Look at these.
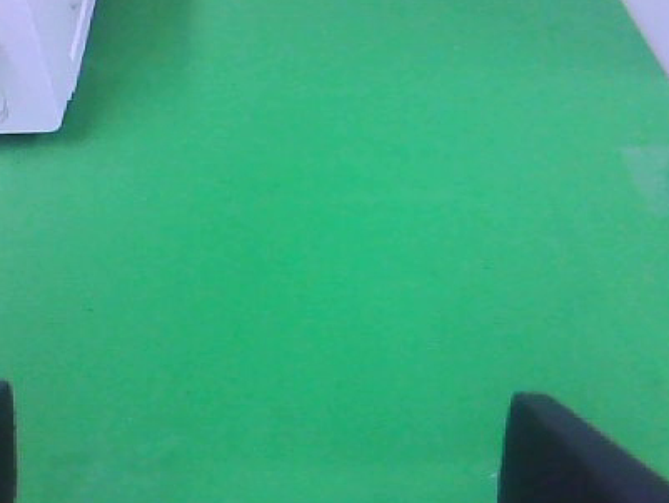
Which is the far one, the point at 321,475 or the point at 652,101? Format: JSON {"answer": "point at 652,101"}
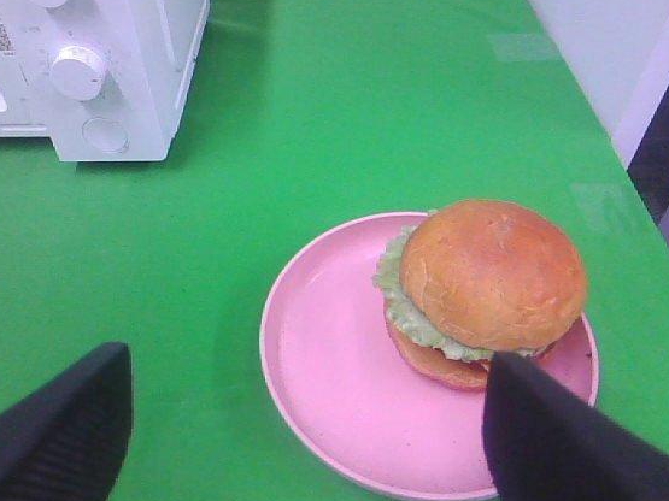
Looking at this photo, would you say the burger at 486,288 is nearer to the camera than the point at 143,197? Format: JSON {"answer": true}
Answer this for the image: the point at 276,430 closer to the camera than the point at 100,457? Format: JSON {"answer": false}
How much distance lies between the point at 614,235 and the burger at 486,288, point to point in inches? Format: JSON {"answer_in": 7.9}
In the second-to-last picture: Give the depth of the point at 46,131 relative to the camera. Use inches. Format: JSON {"answer_in": 19.6}
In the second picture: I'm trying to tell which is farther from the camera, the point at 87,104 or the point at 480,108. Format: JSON {"answer": "point at 480,108"}
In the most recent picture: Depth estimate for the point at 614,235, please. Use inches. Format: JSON {"answer_in": 19.0}
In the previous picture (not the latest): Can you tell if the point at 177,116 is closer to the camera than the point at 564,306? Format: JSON {"answer": false}
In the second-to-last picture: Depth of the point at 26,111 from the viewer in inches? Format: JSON {"answer_in": 19.1}
